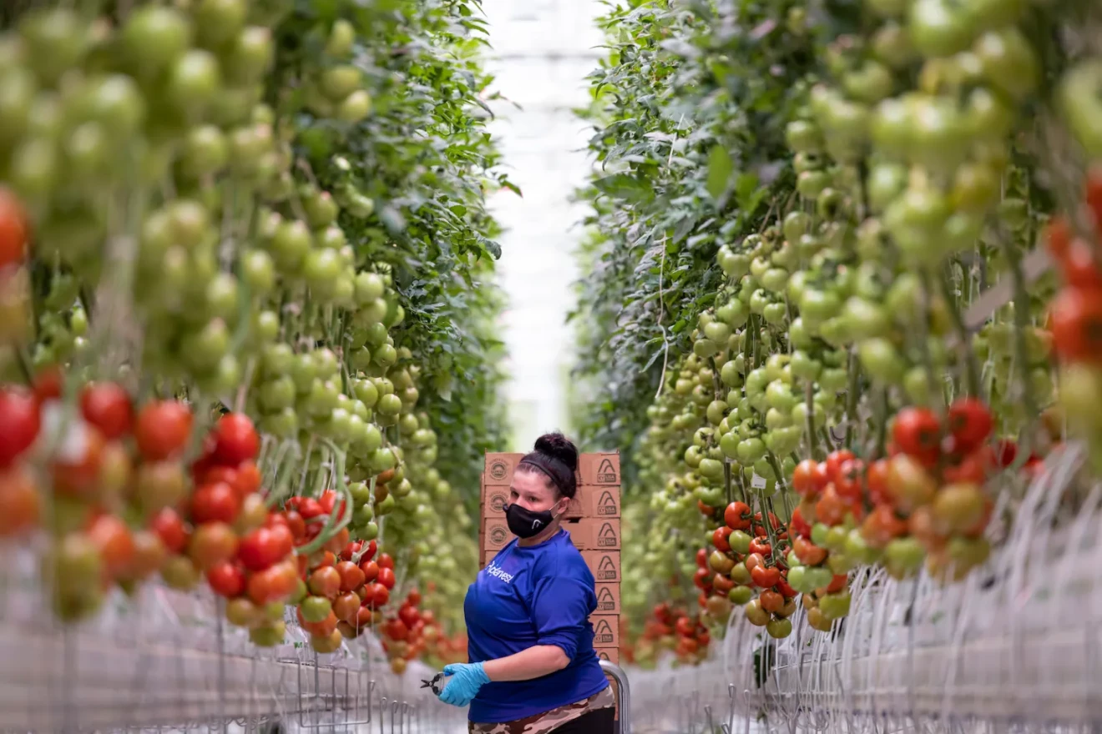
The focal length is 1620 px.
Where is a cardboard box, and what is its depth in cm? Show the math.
Pixel: (573, 510)
Endpoints: (482, 500), (619, 502)
Size in pixels = sqrt((619 - 482)^2 + (502 - 500)^2) = 137 px
True size ≈ 41.6 cm
Depth = focal length * true size / size in pixels = 1620 * 41.6 / 137 = 491.9 cm
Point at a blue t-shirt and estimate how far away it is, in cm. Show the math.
Pixel: (531, 620)
Endpoints: (523, 717), (540, 544)
Size in pixels = sqrt((540 - 523)^2 + (717 - 544)^2) = 174 px
True size ≈ 44.5 cm
Depth = focal length * true size / size in pixels = 1620 * 44.5 / 174 = 414.3 cm
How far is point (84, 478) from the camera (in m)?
2.578
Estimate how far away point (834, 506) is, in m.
3.150
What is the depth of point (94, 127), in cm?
253.4
